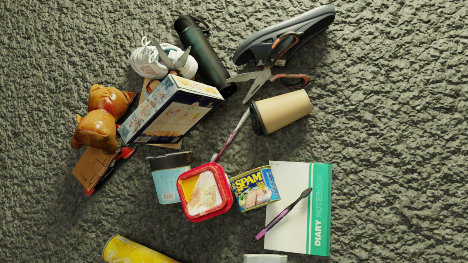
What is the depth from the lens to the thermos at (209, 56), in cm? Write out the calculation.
Opposite edges: (184, 14), (226, 98)
True size across the line of sight ≈ 24.6 cm
Size in the image = sqrt((226 - 184)^2 + (98 - 14)^2) = 94 px
Focal length ≈ 340 px
Distance = focal length * true size / size in the image = 340 * 24.6 / 94 = 89.0 cm
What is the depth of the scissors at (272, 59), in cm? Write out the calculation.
Opposite edges: (237, 82), (299, 31)
True size across the line of sight ≈ 18.9 cm
Size in the image = sqrt((299 - 237)^2 + (82 - 31)^2) = 80 px
Distance = focal length * true size / size in the image = 340 * 18.9 / 80 = 80.3 cm
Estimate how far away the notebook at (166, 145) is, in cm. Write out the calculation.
Opposite edges: (194, 75), (180, 149)
True size across the line of sight ≈ 20.3 cm
Size in the image = sqrt((194 - 180)^2 + (149 - 75)^2) = 75 px
Distance = focal length * true size / size in the image = 340 * 20.3 / 75 = 92.0 cm
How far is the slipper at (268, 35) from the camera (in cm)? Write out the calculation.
Opposite edges: (233, 59), (334, 18)
True size across the line of sight ≈ 26.2 cm
Size in the image = sqrt((334 - 233)^2 + (59 - 18)^2) = 109 px
Distance = focal length * true size / size in the image = 340 * 26.2 / 109 = 81.7 cm
